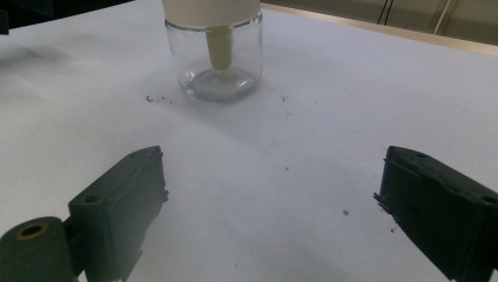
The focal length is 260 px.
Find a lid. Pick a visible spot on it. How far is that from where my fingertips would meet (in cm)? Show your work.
Where the fingertips would meet: at (268, 155), depth ~ 11.2 cm
Lid: at (189, 13), depth ~ 18.9 cm
Forward = object depth - fingertip depth = 18.9 - 11.2 = 7.7 cm
Right of the fingertips ~ -5.3 cm
Down from the fingertips ~ -10.1 cm
Distance = sqrt(forward**2 + right**2 + down**2) = sqrt(7.7**2 + (-5.3)**2 + (-10.1)**2) = 13.8 cm
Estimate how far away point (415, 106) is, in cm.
22.4
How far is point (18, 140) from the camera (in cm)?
20.8
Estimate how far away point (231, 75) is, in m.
0.229
